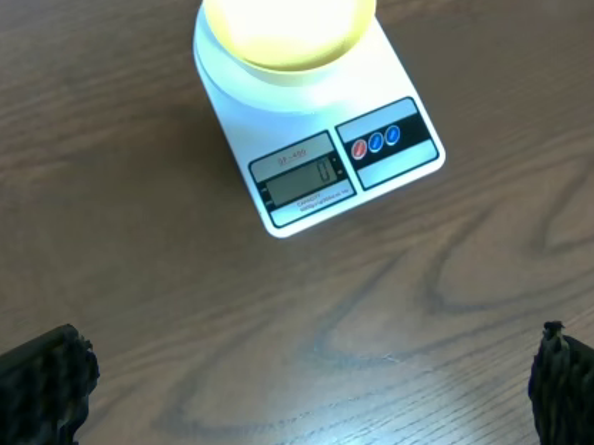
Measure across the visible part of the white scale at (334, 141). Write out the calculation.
Actual size: about 15.0 cm
Opposite edges: (225, 130), (396, 55)
Apparent size = sqrt((396 - 225)^2 + (130 - 55)^2) = 187 px
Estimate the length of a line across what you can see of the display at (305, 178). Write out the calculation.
Actual size: about 5.2 cm
Opposite edges: (269, 195), (332, 167)
Apparent size = sqrt((332 - 269)^2 + (195 - 167)^2) = 69 px
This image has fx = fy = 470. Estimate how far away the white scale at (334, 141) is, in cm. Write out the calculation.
Depth = focal length * actual size / apparent size = 470 * 15.0 / 187 = 37.7 cm
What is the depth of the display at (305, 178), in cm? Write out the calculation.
Depth = focal length * actual size / apparent size = 470 * 5.2 / 69 = 35.4 cm
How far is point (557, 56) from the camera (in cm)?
40.3
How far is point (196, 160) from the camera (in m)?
0.374
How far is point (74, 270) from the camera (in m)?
0.351
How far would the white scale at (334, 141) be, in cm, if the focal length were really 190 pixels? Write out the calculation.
Depth = focal length * actual size / apparent size = 190 * 15.0 / 187 = 15.2 cm
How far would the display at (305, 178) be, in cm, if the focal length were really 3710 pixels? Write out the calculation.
Depth = focal length * actual size / apparent size = 3710 * 5.2 / 69 = 279.6 cm
